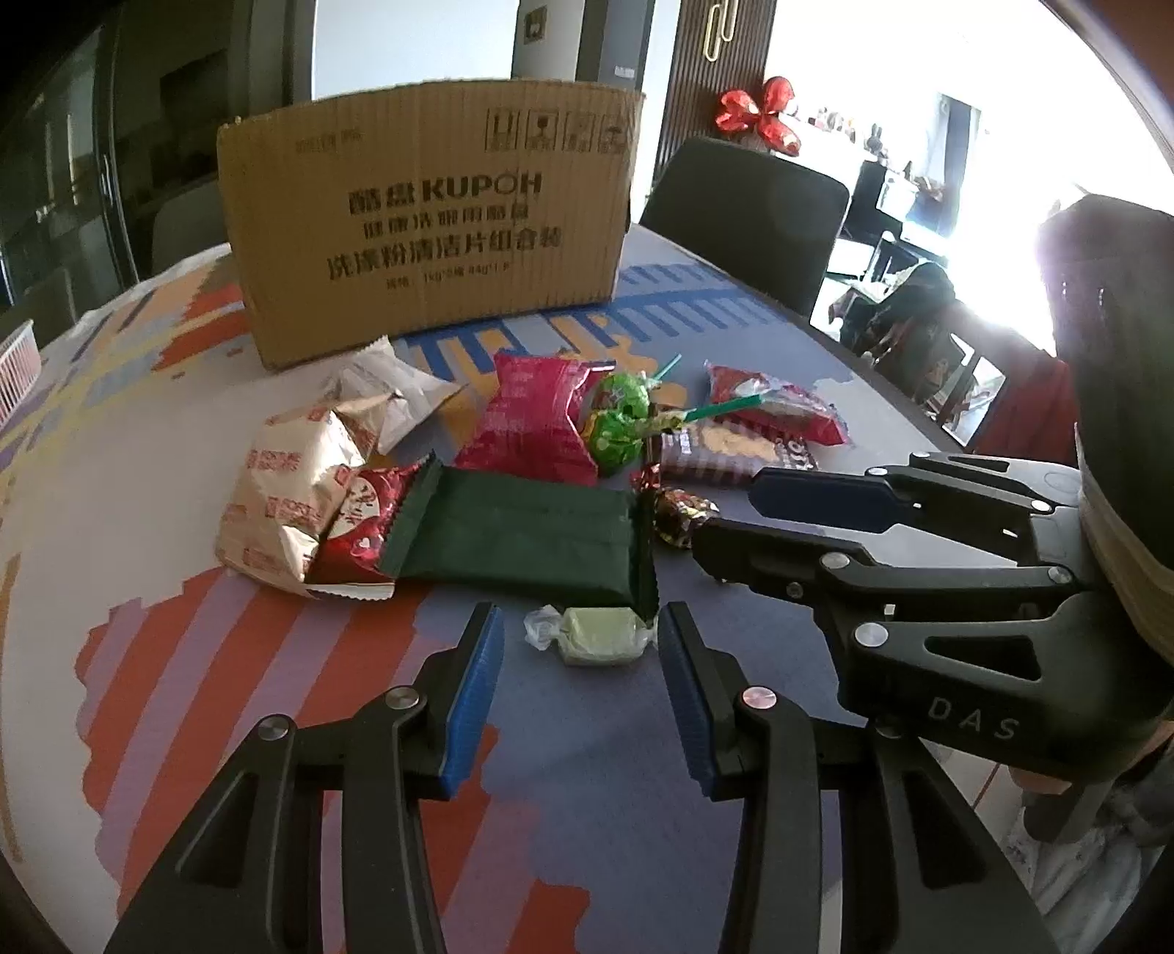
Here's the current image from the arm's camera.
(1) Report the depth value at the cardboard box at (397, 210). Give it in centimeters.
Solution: 18.0
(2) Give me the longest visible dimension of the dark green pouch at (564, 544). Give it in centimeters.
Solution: 8.7
